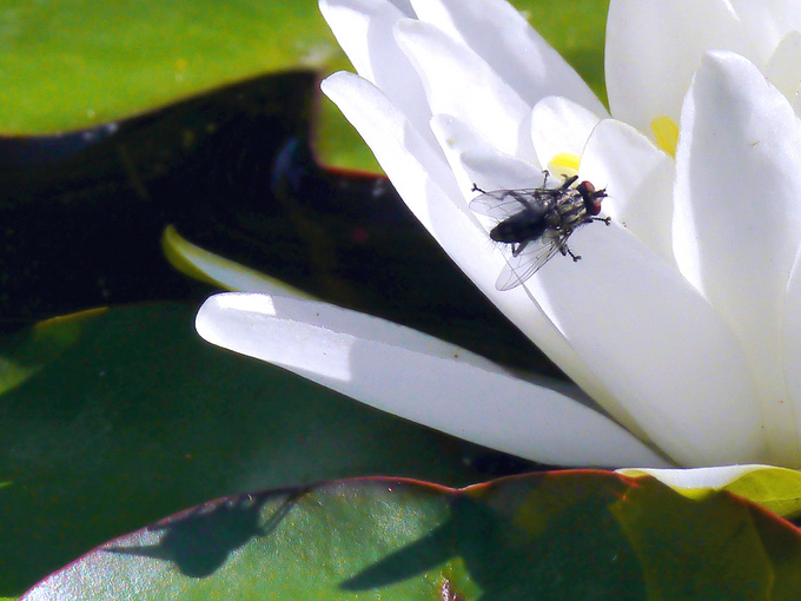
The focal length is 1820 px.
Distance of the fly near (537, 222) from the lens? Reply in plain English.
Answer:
That's 14.9 centimeters.
